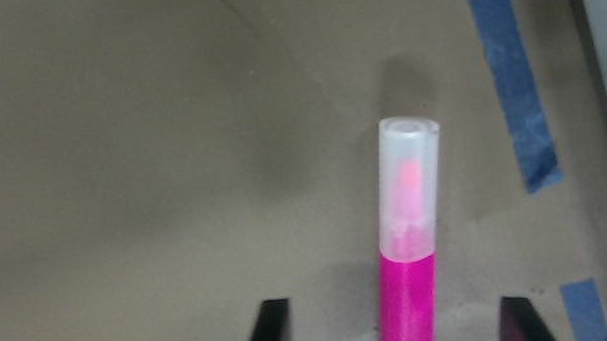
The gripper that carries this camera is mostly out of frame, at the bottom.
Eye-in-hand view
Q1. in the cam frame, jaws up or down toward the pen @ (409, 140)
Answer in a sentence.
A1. Seen from the hand camera, aiming at the pen calls for a shift up.

